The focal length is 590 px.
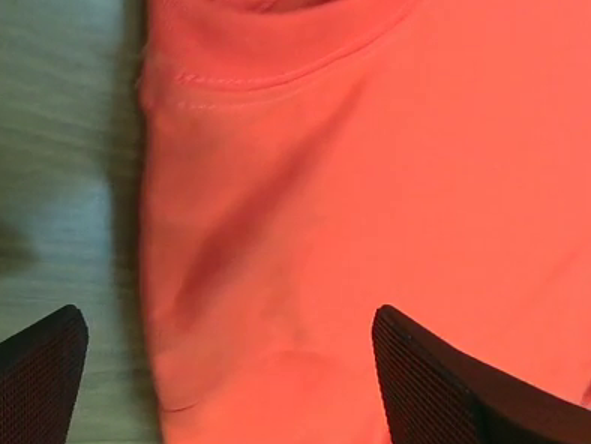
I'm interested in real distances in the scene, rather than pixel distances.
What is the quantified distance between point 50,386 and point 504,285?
25.0cm

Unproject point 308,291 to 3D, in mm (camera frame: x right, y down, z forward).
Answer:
(4, 26, 215)

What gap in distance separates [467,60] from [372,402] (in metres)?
0.15

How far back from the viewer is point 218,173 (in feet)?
0.57

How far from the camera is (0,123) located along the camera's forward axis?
13.9 centimetres

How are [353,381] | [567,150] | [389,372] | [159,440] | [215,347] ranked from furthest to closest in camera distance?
[567,150] → [353,381] → [159,440] → [215,347] → [389,372]

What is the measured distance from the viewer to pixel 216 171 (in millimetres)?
172

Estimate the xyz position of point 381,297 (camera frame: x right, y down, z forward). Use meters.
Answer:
(0.036, 0.032, 0.251)

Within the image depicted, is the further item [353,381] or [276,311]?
[353,381]

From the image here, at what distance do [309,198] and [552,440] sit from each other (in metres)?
0.14

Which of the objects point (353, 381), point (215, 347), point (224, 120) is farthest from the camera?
point (353, 381)

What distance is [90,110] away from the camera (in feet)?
0.49

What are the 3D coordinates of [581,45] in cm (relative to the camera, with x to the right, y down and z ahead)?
(12.0, -7.4, 25.9)

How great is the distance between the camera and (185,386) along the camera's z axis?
18.6 centimetres

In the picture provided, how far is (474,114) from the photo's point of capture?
23.9 centimetres

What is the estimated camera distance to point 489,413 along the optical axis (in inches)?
3.17

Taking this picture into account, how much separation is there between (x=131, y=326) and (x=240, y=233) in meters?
0.05

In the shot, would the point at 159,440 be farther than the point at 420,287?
No

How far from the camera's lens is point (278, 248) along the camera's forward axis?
196mm

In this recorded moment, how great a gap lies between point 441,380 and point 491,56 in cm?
16.9

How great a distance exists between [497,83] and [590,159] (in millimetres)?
95

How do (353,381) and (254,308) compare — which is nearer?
(254,308)

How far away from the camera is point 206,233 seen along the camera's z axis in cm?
17.7
